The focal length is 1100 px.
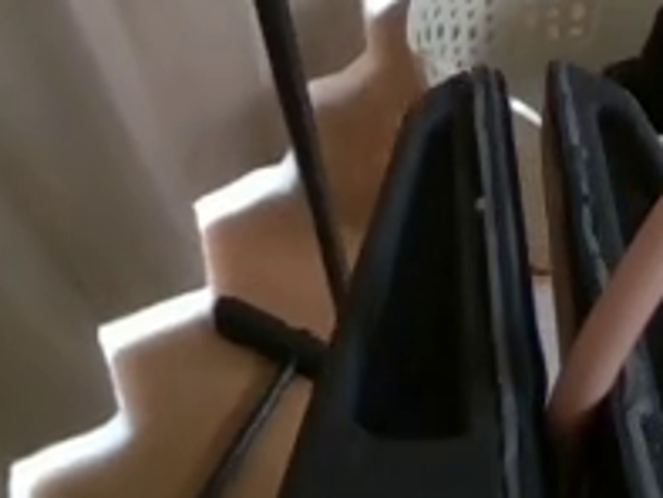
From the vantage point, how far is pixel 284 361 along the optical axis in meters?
1.28

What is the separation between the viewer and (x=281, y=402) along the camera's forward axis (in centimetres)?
127.1

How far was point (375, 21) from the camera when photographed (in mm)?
1387

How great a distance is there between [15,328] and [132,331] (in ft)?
1.00

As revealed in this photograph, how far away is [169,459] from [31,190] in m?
0.41

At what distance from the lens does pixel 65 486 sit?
1.26m

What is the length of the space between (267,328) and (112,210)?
0.28 m

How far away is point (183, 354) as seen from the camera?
1329 mm

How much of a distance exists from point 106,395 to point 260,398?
170mm

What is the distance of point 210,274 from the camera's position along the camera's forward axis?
1357mm

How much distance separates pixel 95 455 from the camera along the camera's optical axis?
1278 millimetres

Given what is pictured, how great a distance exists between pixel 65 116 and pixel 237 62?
0.24 metres

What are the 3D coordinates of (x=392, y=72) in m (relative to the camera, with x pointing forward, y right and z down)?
(1.385, 0.078, -0.227)

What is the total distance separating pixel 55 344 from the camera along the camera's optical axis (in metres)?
1.12

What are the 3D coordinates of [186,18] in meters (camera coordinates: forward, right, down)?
(1.036, -0.135, -0.219)

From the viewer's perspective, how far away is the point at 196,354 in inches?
52.18

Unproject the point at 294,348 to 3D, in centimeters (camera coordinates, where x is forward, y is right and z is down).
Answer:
(127.9, -4.0, 11.2)
